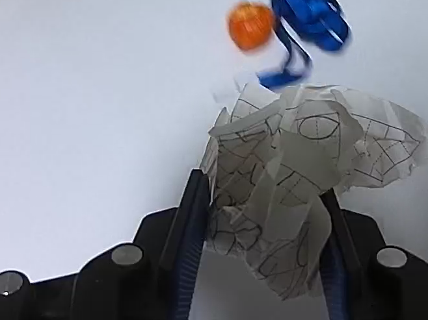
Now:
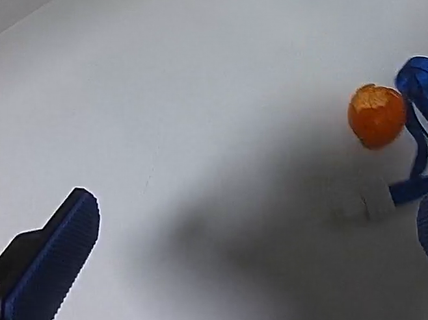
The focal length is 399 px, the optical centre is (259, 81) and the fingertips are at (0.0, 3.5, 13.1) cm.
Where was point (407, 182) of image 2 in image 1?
[274, 75]
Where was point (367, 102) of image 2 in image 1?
[241, 15]
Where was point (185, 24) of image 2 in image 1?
out of view
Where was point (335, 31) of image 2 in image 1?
out of view
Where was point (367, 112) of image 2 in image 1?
[242, 22]
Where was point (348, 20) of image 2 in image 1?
out of view
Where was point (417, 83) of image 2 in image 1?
[286, 4]
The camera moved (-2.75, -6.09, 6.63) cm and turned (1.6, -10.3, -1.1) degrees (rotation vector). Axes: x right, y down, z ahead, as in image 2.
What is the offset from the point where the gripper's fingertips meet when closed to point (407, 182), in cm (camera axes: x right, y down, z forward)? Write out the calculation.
Same point in image 1: (274, 75)
Lens distortion: too large to triangulate
Estimated depth ≈ 24.2 cm
Right of the camera ≈ 9.7 cm
Down from the camera ≈ 6.6 cm
Offset = (right, down, depth) - fingertips = (9.7, 6.6, 24.2) - (0.0, 3.5, 13.1) = (9.7, 3.1, 11.1) cm
Is that point where the fingertips would close? no
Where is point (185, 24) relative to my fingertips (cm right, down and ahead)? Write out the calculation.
Same point in image 1: out of view, so can't triangulate
Estimated depth ≈ 36.9 cm
Right of the camera ≈ -7.0 cm
Down from the camera ≈ -5.3 cm
Offset = (right, down, depth) - fingertips = (-7.0, -5.3, 36.9) - (0.0, 3.5, 13.1) = (-7.0, -8.8, 23.8) cm
Is that point where the fingertips would close? no
